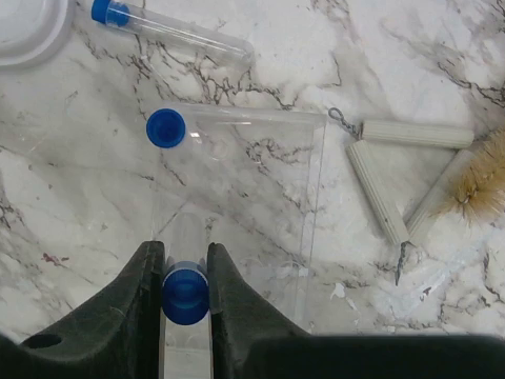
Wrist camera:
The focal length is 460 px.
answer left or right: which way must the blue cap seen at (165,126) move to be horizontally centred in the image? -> right
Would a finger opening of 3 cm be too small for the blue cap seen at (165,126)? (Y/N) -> N.
